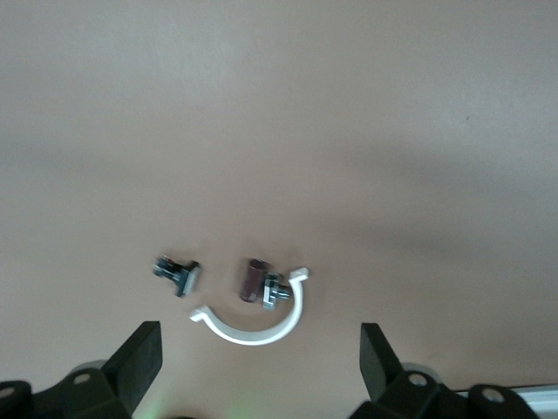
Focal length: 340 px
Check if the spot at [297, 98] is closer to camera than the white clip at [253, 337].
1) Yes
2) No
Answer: 1
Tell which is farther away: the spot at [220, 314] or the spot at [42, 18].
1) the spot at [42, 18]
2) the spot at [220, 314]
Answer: 2
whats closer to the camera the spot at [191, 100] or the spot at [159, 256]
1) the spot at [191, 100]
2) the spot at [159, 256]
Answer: 1
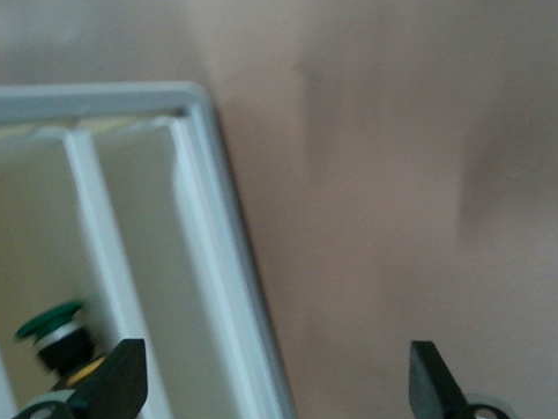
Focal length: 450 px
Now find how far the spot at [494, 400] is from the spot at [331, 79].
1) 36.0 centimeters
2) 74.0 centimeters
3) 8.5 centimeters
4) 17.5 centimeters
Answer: 4
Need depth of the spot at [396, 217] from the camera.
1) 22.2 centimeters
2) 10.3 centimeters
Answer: 1
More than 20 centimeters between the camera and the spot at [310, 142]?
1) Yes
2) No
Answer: 1
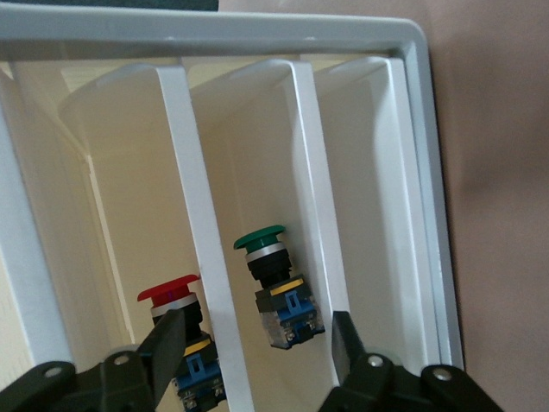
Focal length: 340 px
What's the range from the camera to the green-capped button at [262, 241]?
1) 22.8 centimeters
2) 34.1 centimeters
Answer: 1
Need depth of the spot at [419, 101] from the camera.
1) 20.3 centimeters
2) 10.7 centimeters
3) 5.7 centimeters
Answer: 1
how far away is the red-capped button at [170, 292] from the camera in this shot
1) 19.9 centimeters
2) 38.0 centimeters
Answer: 1
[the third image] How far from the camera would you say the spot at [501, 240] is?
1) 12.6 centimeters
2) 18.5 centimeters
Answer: 2
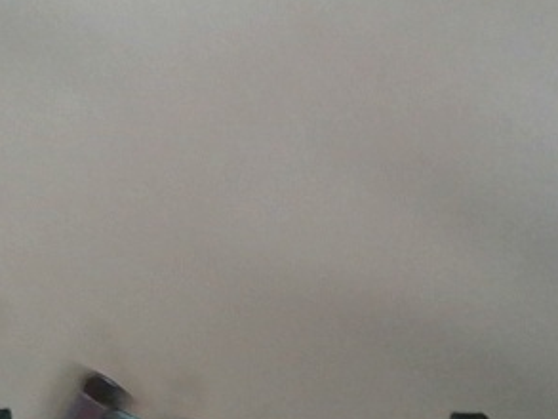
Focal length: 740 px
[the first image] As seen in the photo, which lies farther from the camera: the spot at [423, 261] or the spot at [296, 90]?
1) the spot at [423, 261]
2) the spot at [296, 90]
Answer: 1
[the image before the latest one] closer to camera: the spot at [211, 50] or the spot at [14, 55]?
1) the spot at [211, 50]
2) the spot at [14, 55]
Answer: 2
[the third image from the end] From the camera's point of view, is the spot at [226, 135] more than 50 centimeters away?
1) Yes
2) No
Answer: 2
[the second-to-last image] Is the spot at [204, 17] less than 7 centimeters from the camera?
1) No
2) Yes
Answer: 1
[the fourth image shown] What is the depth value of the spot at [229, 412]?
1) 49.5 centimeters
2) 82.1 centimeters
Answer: 1
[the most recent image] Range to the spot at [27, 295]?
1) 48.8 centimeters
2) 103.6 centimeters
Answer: 1
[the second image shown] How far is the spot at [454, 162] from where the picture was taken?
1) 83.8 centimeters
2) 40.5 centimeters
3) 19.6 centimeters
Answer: 3
